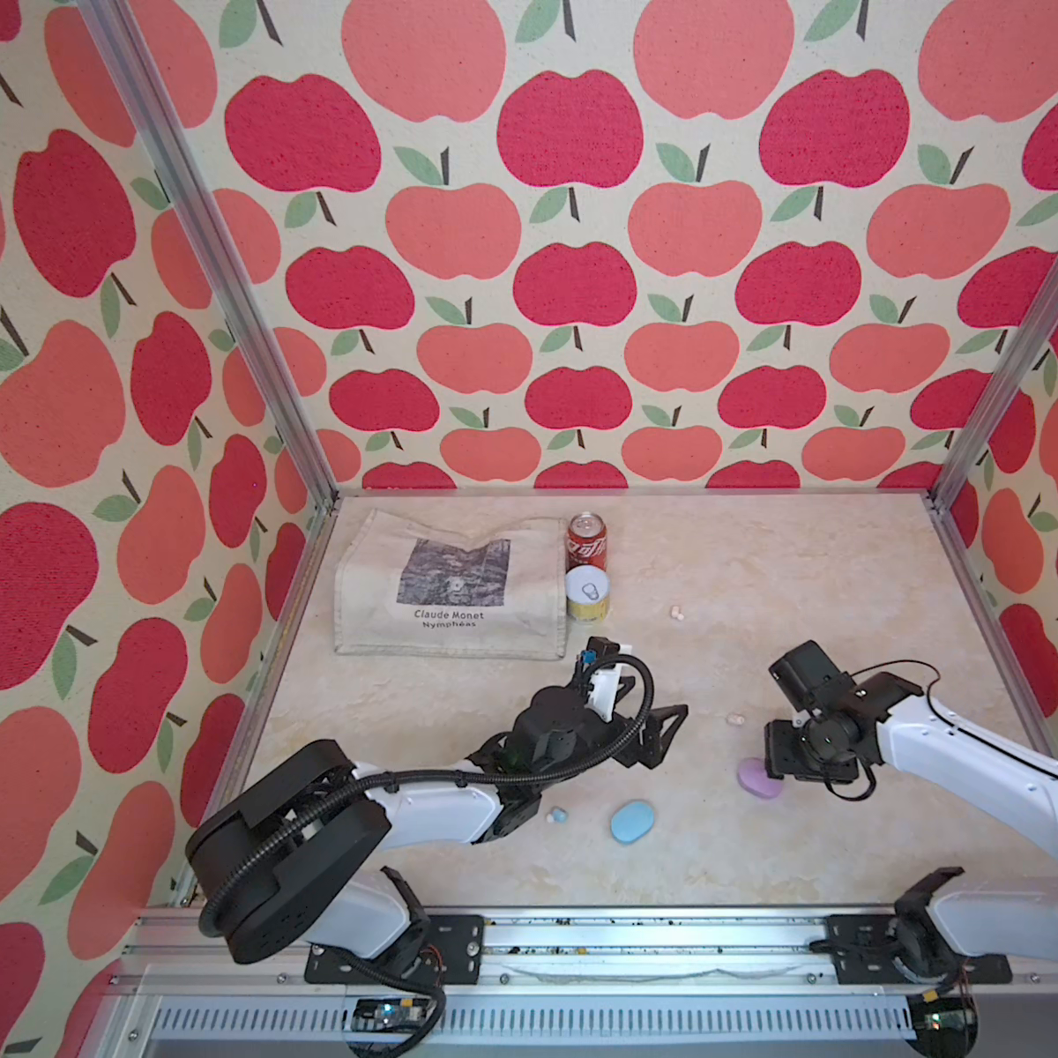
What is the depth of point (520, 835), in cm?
84.2
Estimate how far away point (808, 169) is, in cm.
86.7
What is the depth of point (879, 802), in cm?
86.8
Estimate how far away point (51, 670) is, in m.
0.65
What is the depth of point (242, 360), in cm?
102.4
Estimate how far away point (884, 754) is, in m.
0.60
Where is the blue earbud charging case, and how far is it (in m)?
(633, 820), 0.836 m
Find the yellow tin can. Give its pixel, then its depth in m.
(586, 587), 1.024 m
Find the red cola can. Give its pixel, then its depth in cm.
(588, 532), 104.3 cm
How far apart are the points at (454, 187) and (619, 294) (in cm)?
27.4
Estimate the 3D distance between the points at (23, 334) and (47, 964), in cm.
62.5
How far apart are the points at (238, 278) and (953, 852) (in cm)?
126.3
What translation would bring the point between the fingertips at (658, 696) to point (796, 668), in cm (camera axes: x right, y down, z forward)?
14.2, -5.6, -11.7
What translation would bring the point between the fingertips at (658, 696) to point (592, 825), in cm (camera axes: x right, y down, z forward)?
-8.4, 17.4, 1.8
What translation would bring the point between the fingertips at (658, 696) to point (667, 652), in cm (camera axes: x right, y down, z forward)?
3.3, -2.6, 19.3
